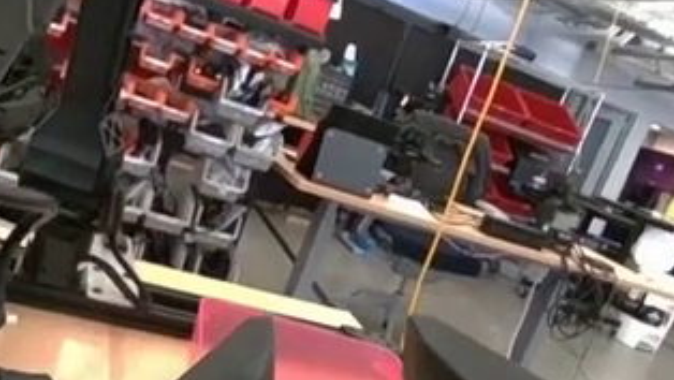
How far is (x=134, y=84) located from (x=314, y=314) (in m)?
1.535

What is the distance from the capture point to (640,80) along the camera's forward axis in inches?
204.13

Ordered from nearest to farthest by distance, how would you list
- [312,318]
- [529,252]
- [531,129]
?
[312,318], [529,252], [531,129]

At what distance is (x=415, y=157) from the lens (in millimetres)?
2849

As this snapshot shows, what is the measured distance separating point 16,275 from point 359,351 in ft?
1.044

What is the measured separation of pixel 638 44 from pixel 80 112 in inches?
206.21

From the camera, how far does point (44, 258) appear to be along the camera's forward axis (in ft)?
1.967

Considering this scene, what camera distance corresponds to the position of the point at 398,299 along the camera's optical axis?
3.531m

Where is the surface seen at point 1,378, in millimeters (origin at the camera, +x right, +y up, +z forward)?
(-160, -90, 312)

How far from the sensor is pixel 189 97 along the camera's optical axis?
7.195 ft

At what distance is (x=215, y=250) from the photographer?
2.386m

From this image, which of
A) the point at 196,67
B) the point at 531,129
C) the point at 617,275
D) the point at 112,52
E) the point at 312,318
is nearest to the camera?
the point at 112,52

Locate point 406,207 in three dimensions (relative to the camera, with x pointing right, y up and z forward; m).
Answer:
(0.234, -0.062, 2.466)

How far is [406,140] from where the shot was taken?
2.906 m

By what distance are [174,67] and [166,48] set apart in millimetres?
65

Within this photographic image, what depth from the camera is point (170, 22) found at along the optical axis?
209.7 centimetres

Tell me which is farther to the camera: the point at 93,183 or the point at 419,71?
the point at 419,71

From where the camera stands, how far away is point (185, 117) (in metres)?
2.160

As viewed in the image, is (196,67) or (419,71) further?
(419,71)

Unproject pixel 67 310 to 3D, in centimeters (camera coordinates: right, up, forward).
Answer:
(-24.4, -10.8, 60.3)

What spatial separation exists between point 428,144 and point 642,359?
2465 millimetres

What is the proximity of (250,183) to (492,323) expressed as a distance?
209.2 centimetres

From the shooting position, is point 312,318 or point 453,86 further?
point 453,86
